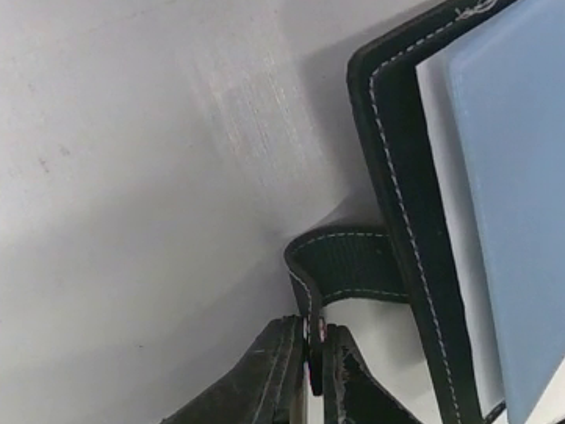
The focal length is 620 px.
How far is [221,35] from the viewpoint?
127 millimetres

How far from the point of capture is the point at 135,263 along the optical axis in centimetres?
13.8

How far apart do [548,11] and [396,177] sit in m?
0.05

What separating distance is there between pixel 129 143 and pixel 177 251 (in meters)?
0.03

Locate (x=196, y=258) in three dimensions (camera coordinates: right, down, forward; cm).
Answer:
(-2.0, 1.1, 14.2)

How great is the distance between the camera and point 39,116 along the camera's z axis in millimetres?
122

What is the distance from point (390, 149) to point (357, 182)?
0.02 m

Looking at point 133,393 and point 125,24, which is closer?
point 125,24

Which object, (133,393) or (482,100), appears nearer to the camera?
(482,100)

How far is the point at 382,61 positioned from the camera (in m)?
0.12

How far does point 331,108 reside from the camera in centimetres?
14.0

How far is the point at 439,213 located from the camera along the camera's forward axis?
0.14 meters

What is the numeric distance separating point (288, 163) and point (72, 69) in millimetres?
48

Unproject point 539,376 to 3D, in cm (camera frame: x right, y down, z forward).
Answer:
(7.0, 4.4, 15.8)

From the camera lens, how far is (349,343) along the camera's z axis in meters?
0.12

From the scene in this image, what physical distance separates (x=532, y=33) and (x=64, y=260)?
112 millimetres

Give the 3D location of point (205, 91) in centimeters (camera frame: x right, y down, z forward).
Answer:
(-1.5, -2.4, 13.0)

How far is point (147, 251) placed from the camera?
0.453 feet

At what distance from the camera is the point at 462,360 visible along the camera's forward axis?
153mm

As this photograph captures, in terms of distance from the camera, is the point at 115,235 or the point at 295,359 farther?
the point at 115,235
